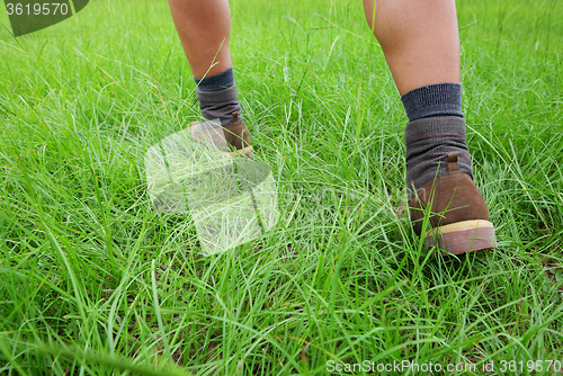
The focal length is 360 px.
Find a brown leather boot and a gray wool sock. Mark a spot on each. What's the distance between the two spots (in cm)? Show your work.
Brown leather boot: at (453, 213), depth ≈ 43.7 cm
Gray wool sock: at (434, 132), depth ≈ 46.6 cm
Difference across the image ≈ 10.2 cm
Depth difference = 46.6 - 43.7 = 2.9 cm
Distance = √(difference across the image² + depth difference²) = √(10.2² + 2.9²) = 10.6 cm
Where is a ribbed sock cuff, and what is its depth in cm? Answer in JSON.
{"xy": [434, 101], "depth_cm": 46.2}
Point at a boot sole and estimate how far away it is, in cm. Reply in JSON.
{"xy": [463, 236], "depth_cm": 42.5}
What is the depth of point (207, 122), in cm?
67.3
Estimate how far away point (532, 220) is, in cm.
51.3
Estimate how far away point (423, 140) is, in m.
0.47
